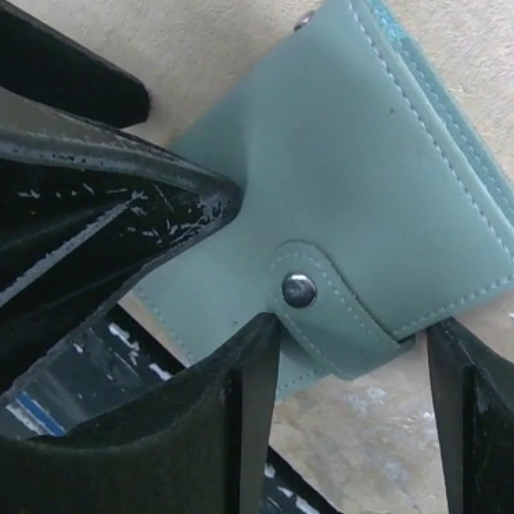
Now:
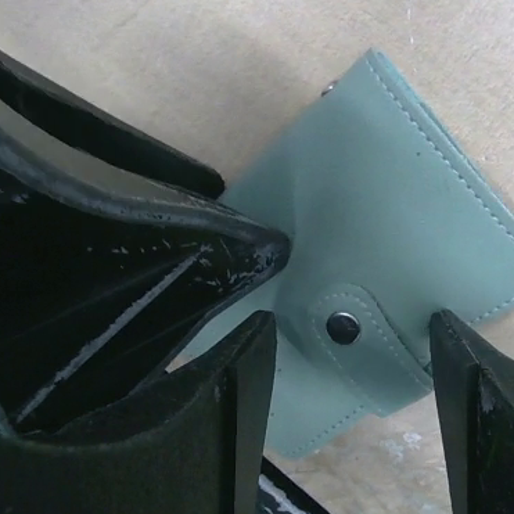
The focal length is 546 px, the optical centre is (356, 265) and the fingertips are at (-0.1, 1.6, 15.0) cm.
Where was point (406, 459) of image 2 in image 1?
[370, 414]
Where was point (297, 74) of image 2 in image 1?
out of view
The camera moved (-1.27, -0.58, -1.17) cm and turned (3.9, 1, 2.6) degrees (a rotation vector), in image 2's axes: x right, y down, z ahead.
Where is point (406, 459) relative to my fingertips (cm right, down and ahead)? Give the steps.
In image 1: (370, 414)
Lens distortion: small
With the camera's turn undone = (370, 414) rotated by (-3.9, -1, -2.6) degrees = (368, 454)
Shift in x = 368 - 406 = -38 px
Pixels from centre = 368 - 356 = 12 px
Depth = (focal length × move right - pixels from centre × move ahead) / shift = (546 × (-1.27) - 12 × (-1.17)) / (-38) = (-693.42 - (-14.04)) / (-38) = -679.38 / (-38) = 17.9 cm
Right of the camera = (x - centre x) × depth / focal length = (406 - 356) × 17.9 / 546 = 1.6 cm
Down from the camera = (y - centre y) × depth / focal length = (459 - 265) × 17.9 / 546 = 6.4 cm
From the fingertips = (right, down, depth) - fingertips = (1.6, 6.4, 17.9) - (-0.1, 1.6, 15.0) = (1.7, 4.8, 2.9) cm
Between the fingers? no
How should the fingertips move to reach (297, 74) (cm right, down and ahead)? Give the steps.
In image 1: out of view, so can't triangulate
Estimated depth ≈ 15.3 cm
Right of the camera = (x - centre x) × depth / focal length = (297 - 356) × 15.3 / 546 = -1.7 cm
Down from the camera = (y - centre y) × depth / focal length = (74 - 265) × 15.3 / 546 = -5.4 cm
From the fingertips = (right, down, depth) - fingertips = (-1.7, -5.4, 15.3) - (-0.1, 1.6, 15.0) = (-1.6, -7.0, 0.3) cm
Between the fingers? no
